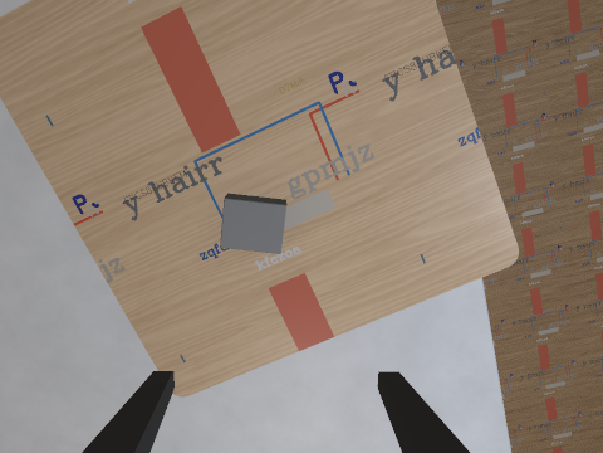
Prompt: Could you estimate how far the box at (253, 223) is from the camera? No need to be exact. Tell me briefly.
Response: Looks like 16 in.

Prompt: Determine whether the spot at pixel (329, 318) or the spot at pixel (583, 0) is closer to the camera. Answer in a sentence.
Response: Pretty sure it's the spot at pixel (329, 318).

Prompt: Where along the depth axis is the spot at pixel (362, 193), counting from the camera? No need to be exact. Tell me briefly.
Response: Close to 17 in.

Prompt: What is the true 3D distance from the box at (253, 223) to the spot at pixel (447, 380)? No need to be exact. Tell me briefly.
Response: Somewhere around 12 in.

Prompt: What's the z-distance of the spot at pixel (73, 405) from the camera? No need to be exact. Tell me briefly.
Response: 19 in, roughly.

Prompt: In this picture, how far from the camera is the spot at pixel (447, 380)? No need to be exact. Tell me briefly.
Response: Approximately 20 in.

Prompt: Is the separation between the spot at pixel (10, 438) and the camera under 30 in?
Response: yes

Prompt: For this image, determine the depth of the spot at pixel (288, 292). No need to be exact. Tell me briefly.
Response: 18 in from the camera.

